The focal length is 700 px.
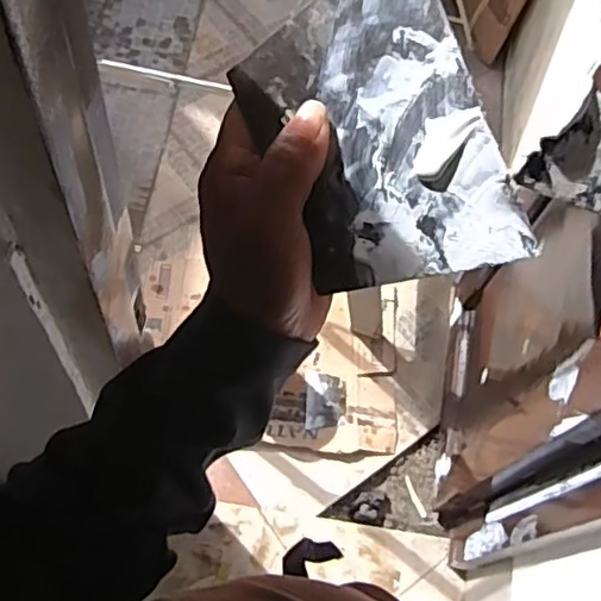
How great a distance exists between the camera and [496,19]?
94.33 inches

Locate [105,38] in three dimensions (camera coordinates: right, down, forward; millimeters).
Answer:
(-672, -903, 2380)

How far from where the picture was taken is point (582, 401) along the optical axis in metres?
1.047

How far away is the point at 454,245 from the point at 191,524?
232 millimetres

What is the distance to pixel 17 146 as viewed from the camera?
36.8 centimetres

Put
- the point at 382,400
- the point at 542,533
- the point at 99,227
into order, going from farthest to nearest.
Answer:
1. the point at 382,400
2. the point at 542,533
3. the point at 99,227

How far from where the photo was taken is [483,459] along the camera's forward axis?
70.78 inches

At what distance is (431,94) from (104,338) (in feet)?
1.262

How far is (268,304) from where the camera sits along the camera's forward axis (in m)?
0.325

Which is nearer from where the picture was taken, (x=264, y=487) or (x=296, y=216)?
(x=296, y=216)

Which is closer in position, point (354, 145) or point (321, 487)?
point (354, 145)

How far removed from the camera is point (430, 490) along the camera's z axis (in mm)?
1810

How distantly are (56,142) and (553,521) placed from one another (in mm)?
1089

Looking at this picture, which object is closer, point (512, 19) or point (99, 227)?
point (99, 227)

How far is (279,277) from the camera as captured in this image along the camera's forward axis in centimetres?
32.2

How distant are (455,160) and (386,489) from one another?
1591mm

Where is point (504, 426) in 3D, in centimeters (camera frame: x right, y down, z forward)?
(49.3, 30.7, 175.4)

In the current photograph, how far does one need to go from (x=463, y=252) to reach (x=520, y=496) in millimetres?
1153

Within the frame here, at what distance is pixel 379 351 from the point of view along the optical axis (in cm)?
194.0

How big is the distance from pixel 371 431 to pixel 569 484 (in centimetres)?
73.5

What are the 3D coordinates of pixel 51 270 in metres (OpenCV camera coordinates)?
(-0.180, -0.022, 0.496)

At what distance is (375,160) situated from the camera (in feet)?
1.046

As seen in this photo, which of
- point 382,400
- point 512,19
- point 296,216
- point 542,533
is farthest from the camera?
point 512,19
